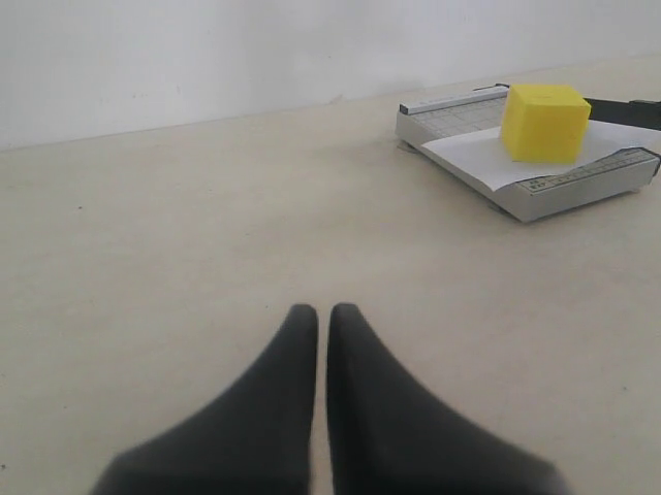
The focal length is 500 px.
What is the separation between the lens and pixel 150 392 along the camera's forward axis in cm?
31.6

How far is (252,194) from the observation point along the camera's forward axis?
0.516m

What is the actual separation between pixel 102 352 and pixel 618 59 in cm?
97.8

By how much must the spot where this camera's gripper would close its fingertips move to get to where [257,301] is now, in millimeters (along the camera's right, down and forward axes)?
(-50, 31, 263)

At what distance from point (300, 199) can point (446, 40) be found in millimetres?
415

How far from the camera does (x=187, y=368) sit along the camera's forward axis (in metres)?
0.332

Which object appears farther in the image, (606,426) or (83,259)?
(83,259)

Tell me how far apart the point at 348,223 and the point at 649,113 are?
34.6 centimetres

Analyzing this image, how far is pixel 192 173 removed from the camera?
551 millimetres

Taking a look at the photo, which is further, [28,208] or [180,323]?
[28,208]

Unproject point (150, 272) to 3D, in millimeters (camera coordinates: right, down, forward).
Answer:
(-143, 39, 412)

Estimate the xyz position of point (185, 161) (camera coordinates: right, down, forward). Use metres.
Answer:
(-0.159, -0.074, 0.574)

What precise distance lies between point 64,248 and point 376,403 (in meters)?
0.433

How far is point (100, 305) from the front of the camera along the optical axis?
1.243ft

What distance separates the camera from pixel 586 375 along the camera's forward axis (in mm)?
331

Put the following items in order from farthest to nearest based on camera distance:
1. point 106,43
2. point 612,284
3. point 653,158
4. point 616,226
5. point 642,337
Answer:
point 106,43 > point 653,158 > point 616,226 > point 612,284 > point 642,337

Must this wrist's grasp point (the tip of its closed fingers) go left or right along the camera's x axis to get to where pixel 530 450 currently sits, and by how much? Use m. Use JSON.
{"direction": "right", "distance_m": 0.119}

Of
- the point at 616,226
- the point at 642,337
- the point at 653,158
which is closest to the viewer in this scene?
the point at 642,337

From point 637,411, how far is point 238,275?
0.292 metres

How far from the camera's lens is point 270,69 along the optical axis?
66.8cm

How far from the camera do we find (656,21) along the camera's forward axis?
92.5 centimetres

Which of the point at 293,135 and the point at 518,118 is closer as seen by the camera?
the point at 518,118

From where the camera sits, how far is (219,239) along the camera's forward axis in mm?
450

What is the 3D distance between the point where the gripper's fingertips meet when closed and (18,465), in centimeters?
25.1

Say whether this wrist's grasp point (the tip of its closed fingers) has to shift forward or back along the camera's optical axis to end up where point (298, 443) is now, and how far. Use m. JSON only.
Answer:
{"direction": "back", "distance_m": 0.061}

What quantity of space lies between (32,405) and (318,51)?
1.776 feet

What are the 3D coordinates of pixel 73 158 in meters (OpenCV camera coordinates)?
(-0.286, -0.077, 0.575)
